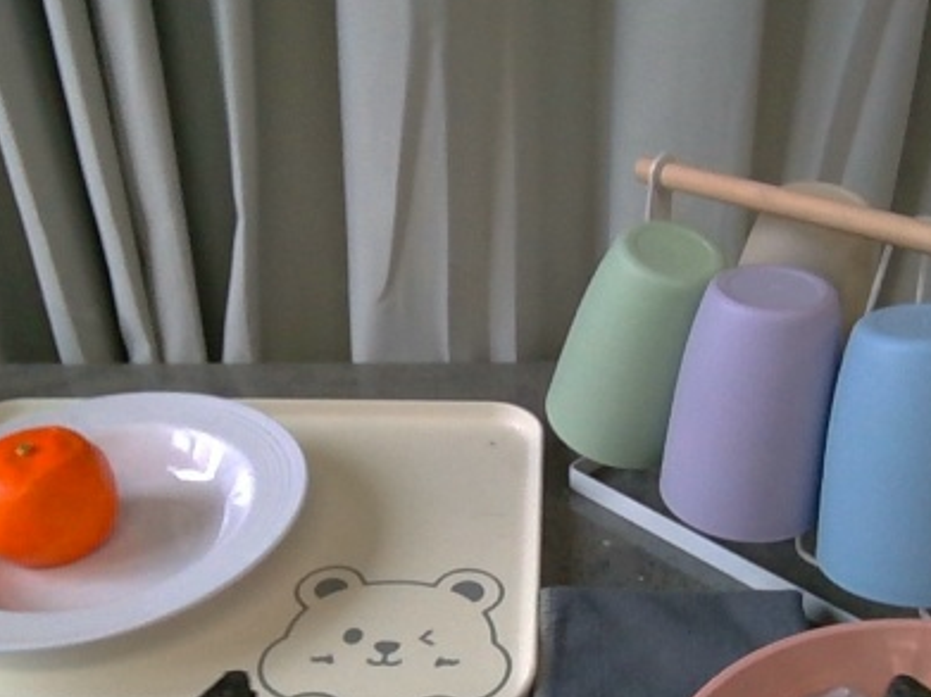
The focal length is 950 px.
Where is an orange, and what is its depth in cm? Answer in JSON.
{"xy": [39, 495], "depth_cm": 46.3}
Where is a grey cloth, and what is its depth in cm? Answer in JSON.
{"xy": [625, 655], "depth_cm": 41.8}
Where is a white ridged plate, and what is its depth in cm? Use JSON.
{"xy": [208, 467], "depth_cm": 55.0}
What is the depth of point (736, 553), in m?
0.48
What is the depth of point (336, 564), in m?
0.49
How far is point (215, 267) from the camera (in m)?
0.68
